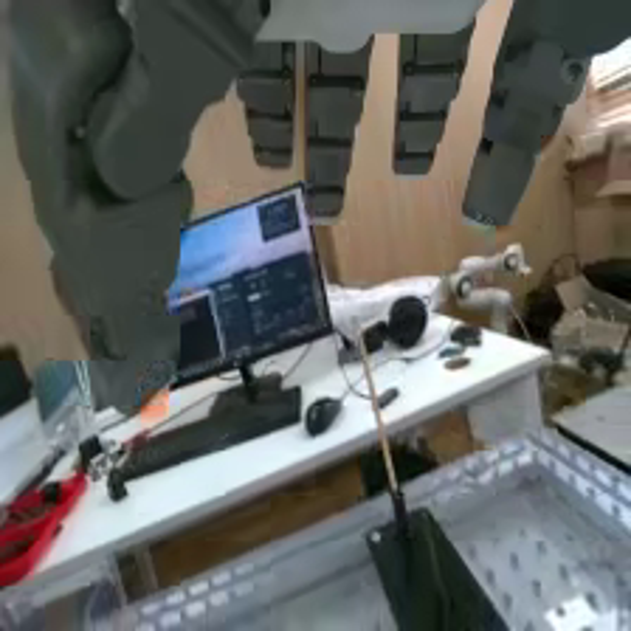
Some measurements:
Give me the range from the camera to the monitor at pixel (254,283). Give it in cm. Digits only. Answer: 104.7
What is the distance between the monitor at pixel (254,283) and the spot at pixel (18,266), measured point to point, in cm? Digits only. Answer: 234.1
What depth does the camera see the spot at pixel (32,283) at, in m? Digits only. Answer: 2.540
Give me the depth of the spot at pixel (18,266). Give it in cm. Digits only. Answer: 252.0
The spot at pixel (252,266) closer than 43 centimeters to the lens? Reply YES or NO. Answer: NO.
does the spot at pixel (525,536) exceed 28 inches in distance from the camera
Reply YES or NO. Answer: NO.
